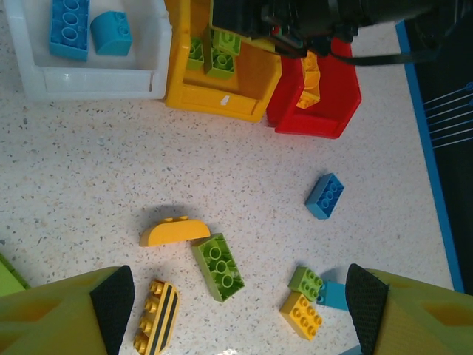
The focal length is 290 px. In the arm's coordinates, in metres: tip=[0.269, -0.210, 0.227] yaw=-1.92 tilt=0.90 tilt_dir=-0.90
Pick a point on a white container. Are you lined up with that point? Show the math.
White container: at (89, 81)
Going straight down, the gripper lands at: (116, 263)
Gap right in the image: about -0.046 m
Gap up in the image: about 0.156 m
Image right, in the arm's axes = (cos(yaw), sin(yaw)) = (cos(-1.92), sin(-1.92)) = (-0.342, -0.940)
Image up, in the arm's axes = (-sin(yaw), cos(yaw)) = (0.940, -0.342)
Move = gap right * image right + gap up * image up = -0.046 * (-0.342, -0.940) + 0.156 * (0.940, -0.342) = (0.162, -0.010) m
New position = tip + move = (0.269, -0.210) + (0.162, -0.010) = (0.431, -0.220) m
Distance to move = sqrt(0.162^2 + (-0.010)^2) = 0.162 m
Lined up (within 0.02 m)? 0.162 >= 0.02, so no
